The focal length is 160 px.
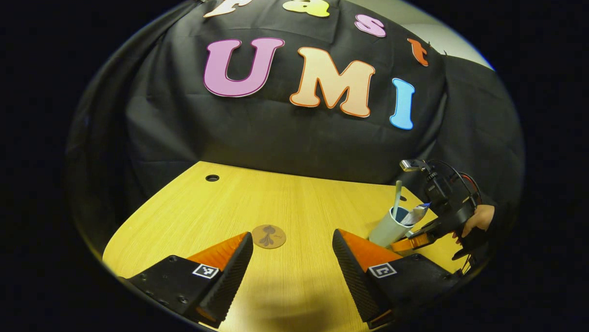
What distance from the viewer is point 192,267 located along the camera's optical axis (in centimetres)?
5.8

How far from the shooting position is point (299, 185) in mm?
597

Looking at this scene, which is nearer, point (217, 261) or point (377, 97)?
point (217, 261)

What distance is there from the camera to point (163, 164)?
0.541m

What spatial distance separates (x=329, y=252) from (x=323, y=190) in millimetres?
312

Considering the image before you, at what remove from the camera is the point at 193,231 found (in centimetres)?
28.0

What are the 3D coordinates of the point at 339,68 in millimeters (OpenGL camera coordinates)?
(187, 463, -514)

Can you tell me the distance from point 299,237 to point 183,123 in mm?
650

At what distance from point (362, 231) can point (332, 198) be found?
7.41 inches

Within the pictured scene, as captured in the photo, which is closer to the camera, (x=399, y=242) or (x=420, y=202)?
(x=399, y=242)

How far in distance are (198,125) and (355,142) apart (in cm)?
68.2

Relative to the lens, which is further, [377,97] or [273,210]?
[377,97]

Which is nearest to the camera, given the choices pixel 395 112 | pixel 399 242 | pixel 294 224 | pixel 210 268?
pixel 210 268

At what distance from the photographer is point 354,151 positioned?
26.62 inches

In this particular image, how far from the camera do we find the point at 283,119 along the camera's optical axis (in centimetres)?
58.1

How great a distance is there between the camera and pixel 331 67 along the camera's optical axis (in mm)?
507

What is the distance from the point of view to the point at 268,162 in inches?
25.62

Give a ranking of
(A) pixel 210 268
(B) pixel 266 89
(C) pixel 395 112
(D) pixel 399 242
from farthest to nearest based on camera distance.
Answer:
(C) pixel 395 112 > (B) pixel 266 89 > (D) pixel 399 242 > (A) pixel 210 268

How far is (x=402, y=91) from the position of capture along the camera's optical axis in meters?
0.572

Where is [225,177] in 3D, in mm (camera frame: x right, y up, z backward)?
(-263, -50, -553)

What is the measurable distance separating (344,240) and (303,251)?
9.16 inches

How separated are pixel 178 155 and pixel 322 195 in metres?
0.646

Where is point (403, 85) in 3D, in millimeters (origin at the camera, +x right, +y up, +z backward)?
(569, 477, -560)
